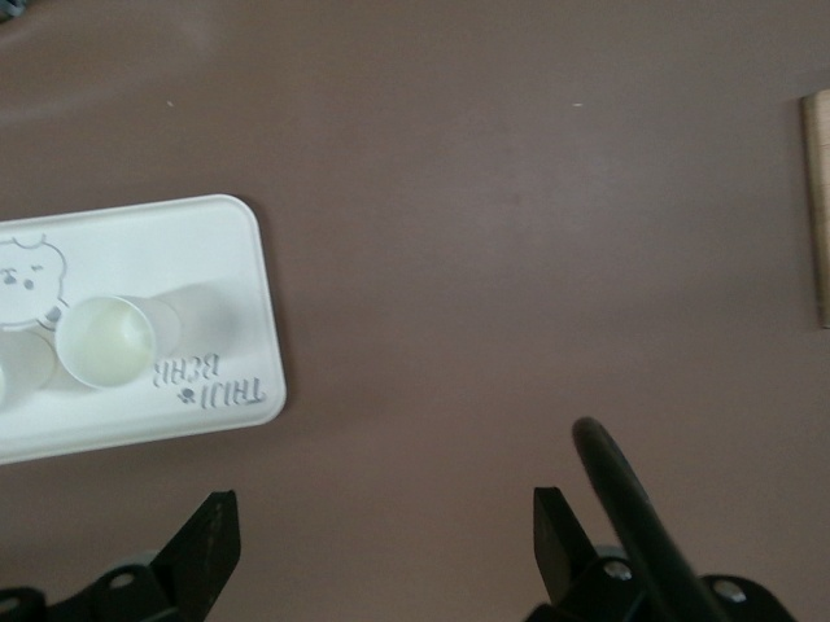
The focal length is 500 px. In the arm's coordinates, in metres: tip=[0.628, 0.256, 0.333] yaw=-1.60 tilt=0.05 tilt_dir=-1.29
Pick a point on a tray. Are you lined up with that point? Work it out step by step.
Tray: at (188, 253)
Spot straight below the gripper: (388, 339)
Offset right in the picture ≈ -0.186 m
Offset up in the picture ≈ 0.088 m
Picture right, in the arm's axes = (cos(yaw), sin(yaw)) = (cos(-1.60), sin(-1.60)) = (-0.029, -1.000)
Picture up, in the arm's axes = (-sin(yaw), cos(yaw)) = (1.000, -0.029)
Move = offset right · picture right + offset up · picture up = -0.186 · (-0.029, -1.000) + 0.088 · (1.000, -0.029) = (0.093, 0.183) m
Target = tip + move = (0.628, 0.256) + (0.093, 0.183) = (0.721, 0.439) m
Distance to move = √(0.093² + 0.183²) = 0.205 m
Lined up (within 0.02 m)? 0.205 ≥ 0.02, so no
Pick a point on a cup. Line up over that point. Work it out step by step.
Cup: at (110, 337)
Spot straight below the gripper: (388, 339)
Offset right in the picture ≈ -0.248 m
Offset up in the picture ≈ 0.013 m
Picture right, in the arm's axes = (cos(yaw), sin(yaw)) = (cos(-1.60), sin(-1.60)) = (-0.029, -1.000)
Picture up, in the arm's axes = (-sin(yaw), cos(yaw)) = (1.000, -0.029)
Move = offset right · picture right + offset up · picture up = -0.248 · (-0.029, -1.000) + 0.013 · (1.000, -0.029) = (0.020, 0.248) m
Target = tip + move = (0.628, 0.256) + (0.020, 0.248) = (0.648, 0.504) m
Distance to move = √(0.020² + 0.248²) = 0.249 m
Lined up already (within 0.02 m)? 0.249 ≥ 0.02, so no
